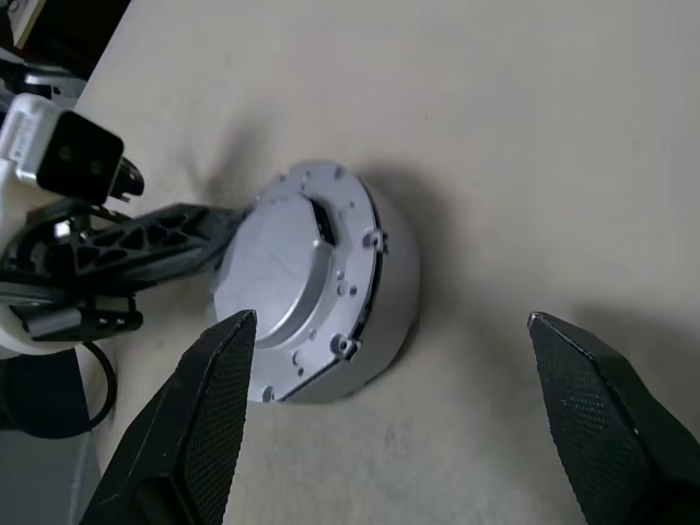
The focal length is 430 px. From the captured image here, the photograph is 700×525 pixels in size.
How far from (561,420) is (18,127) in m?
0.230

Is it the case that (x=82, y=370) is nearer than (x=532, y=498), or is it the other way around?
(x=532, y=498)

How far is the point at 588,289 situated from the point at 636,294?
0.036 feet

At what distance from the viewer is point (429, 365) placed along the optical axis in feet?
0.475

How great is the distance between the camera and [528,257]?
13.1 centimetres

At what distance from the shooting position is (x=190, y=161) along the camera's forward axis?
0.301 metres

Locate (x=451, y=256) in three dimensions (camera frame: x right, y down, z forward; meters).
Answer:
(0.036, -0.001, 0.146)

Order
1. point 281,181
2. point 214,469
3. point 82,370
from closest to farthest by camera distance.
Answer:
point 214,469 → point 281,181 → point 82,370

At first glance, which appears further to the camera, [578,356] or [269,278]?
[269,278]

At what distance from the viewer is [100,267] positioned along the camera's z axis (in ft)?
0.576

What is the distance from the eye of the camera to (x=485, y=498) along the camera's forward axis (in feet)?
0.398

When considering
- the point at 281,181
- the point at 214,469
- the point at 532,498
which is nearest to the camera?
the point at 214,469

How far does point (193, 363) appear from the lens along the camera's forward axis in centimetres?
7.6

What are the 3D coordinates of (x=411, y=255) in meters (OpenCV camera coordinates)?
(0.022, -0.001, 0.143)

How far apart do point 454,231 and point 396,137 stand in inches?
2.10

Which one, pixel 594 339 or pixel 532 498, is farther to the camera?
pixel 532 498

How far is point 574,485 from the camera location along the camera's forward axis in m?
0.080

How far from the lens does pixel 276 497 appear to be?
0.172 metres

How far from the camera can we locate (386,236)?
12.9 centimetres

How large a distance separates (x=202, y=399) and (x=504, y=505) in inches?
3.74

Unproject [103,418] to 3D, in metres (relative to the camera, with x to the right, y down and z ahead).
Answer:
(-0.156, 0.103, 0.274)

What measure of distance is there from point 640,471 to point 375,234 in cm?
8.4

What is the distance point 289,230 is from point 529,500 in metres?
0.105
